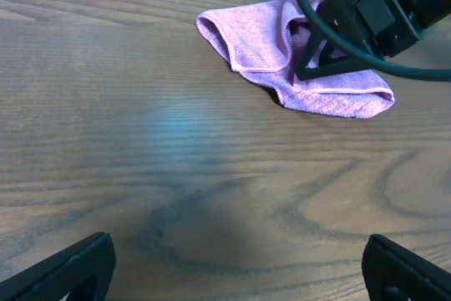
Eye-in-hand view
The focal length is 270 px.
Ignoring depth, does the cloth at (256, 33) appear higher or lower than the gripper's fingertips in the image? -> higher
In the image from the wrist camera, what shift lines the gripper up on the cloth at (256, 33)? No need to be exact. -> right 23 millimeters, then up 57 millimeters
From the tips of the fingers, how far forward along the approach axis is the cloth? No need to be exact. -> 257 millimeters
